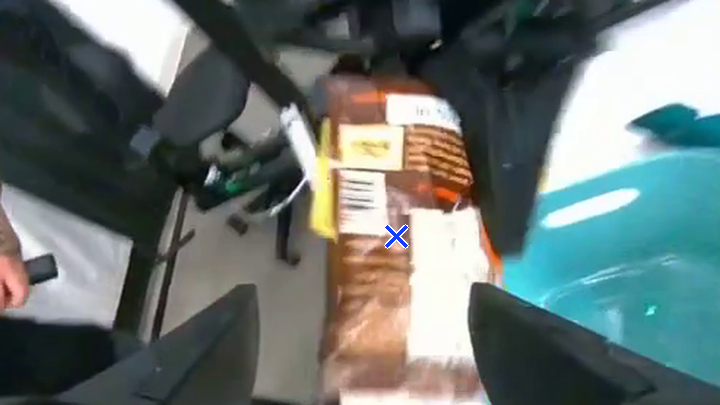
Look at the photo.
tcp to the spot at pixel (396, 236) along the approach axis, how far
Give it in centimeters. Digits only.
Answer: 4.3
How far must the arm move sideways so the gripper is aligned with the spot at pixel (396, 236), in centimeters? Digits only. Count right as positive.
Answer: +1.1
